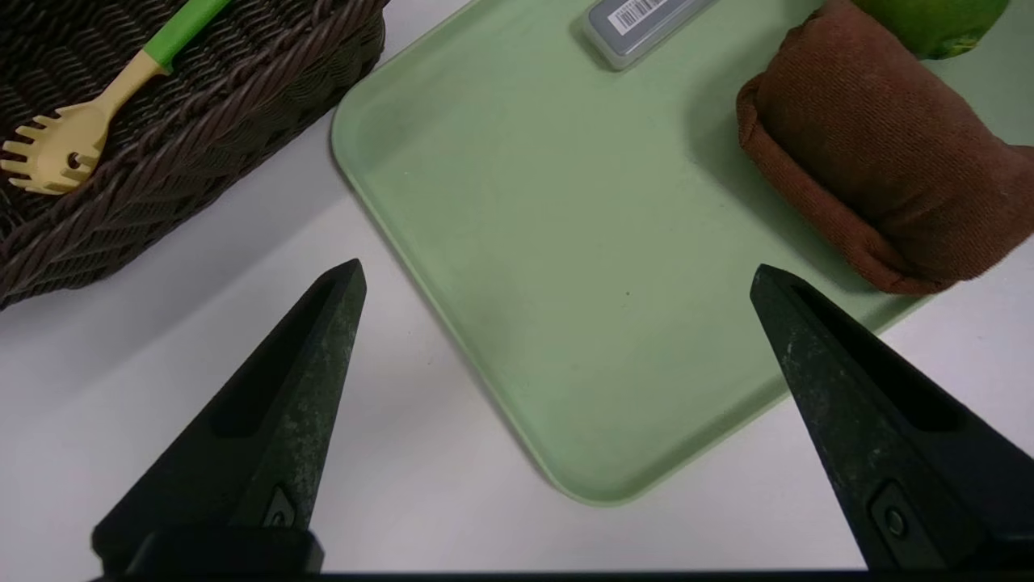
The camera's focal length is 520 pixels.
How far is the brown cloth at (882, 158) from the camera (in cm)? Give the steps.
Real size ≈ 12.6 cm
Endpoints: (768, 66), (1003, 257)
Apparent size = √((1003 - 768)² + (257 - 66)²) = 303 px
Distance from the camera = focal length × real size / apparent size = 520 × 12.6 / 303 = 21.6 cm
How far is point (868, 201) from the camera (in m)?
0.23
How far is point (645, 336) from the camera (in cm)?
27.7
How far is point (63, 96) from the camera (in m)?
0.31
